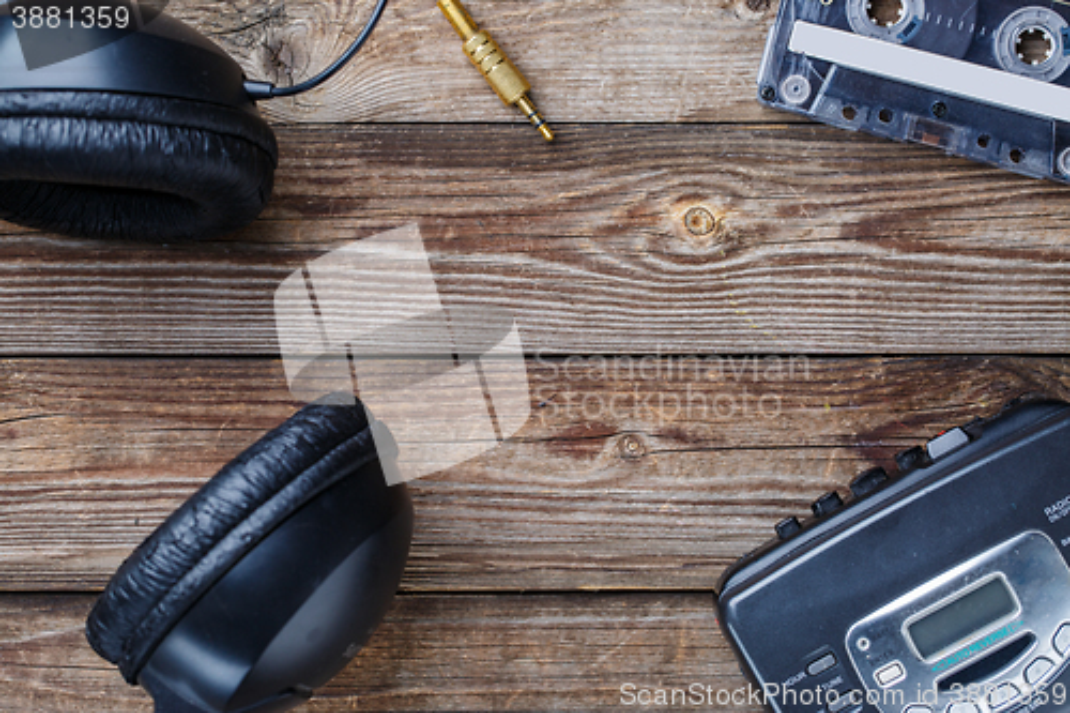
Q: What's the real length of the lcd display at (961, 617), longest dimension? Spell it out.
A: Twenty-nine millimetres.
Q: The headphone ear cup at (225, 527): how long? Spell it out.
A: Eighty-seven millimetres.
